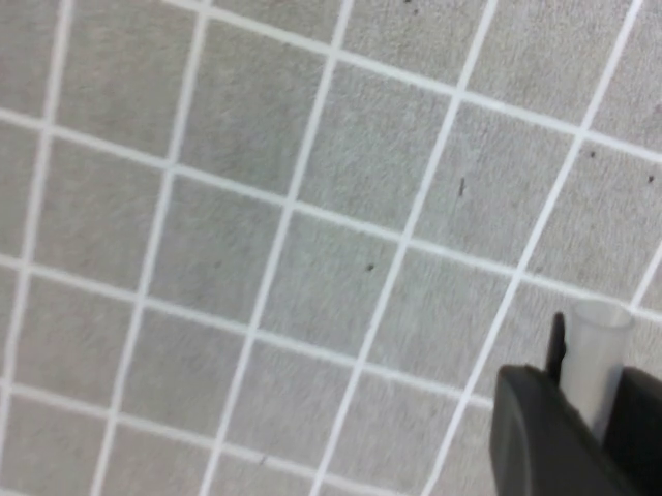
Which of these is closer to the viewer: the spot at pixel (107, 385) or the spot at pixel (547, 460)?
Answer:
The spot at pixel (547, 460) is in front.
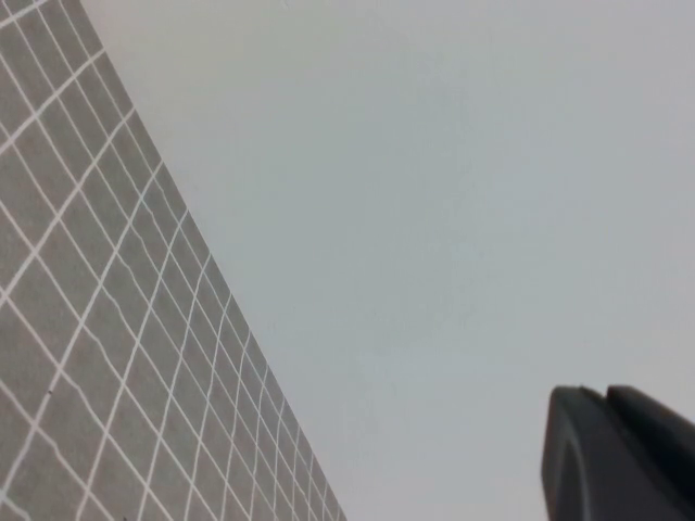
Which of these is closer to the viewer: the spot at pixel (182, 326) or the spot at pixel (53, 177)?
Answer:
The spot at pixel (53, 177) is in front.
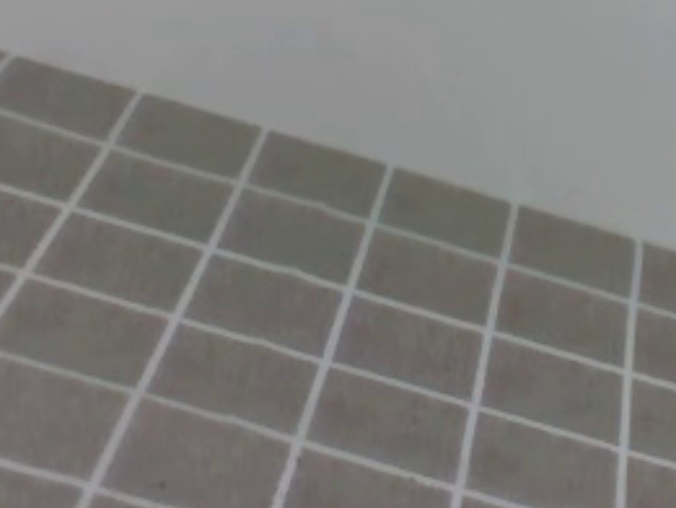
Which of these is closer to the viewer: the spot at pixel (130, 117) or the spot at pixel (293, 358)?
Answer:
The spot at pixel (293, 358) is in front.
